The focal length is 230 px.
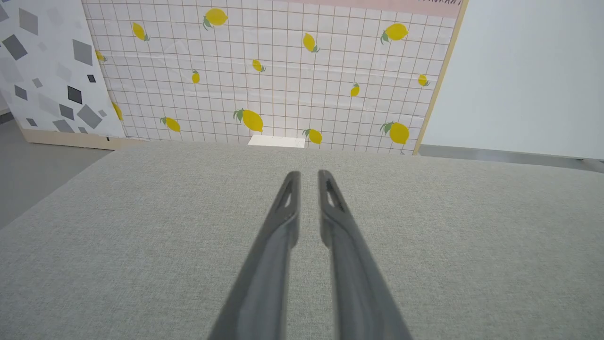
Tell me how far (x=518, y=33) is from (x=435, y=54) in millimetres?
447

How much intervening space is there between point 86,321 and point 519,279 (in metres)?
0.385

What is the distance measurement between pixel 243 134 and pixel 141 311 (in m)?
0.821

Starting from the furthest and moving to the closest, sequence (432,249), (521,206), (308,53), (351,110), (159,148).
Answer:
1. (351,110)
2. (308,53)
3. (159,148)
4. (521,206)
5. (432,249)

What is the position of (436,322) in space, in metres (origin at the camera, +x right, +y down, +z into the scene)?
(0.111, 0.132, 0.180)

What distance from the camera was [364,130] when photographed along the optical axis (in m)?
0.917

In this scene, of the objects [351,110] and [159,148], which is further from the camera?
[351,110]

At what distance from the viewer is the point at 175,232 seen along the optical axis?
0.244m

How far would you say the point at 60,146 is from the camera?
1049 millimetres

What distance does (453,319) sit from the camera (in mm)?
181

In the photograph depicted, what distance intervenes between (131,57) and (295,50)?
592mm

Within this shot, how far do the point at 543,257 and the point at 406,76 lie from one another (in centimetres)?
70.4

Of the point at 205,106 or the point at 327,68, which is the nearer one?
the point at 327,68

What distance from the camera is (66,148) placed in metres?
1.043

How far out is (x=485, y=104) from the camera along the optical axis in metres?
1.015

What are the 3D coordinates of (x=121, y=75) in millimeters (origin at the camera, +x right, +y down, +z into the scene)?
(-670, -318, 850)

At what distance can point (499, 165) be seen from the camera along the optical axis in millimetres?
428

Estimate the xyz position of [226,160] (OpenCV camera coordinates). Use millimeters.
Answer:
(-120, 0, 377)

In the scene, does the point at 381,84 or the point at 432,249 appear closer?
the point at 432,249

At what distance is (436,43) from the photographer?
2.444ft

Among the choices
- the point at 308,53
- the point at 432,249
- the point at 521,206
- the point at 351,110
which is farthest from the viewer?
the point at 351,110

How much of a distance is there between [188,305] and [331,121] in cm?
80.0

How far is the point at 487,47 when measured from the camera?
35.29 inches
